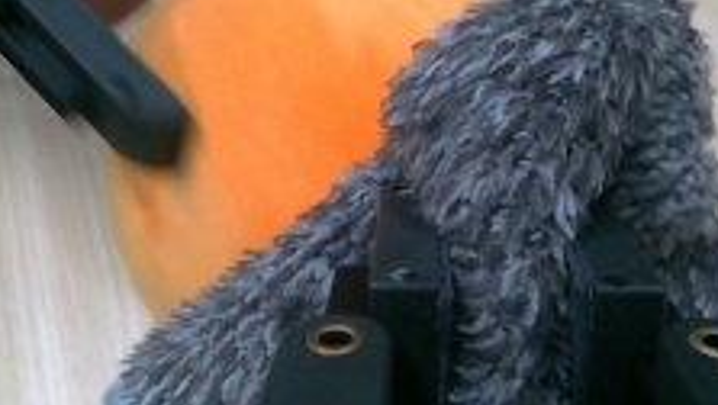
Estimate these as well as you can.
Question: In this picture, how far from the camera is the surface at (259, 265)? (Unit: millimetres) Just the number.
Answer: 93

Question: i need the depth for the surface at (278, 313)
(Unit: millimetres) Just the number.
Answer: 89

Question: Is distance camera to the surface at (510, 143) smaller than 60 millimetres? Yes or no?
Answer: no

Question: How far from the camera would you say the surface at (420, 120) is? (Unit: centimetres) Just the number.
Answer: 8.6

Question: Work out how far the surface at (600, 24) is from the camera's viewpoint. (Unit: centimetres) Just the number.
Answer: 8.0

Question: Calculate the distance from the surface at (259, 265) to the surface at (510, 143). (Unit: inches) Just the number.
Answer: 1.4

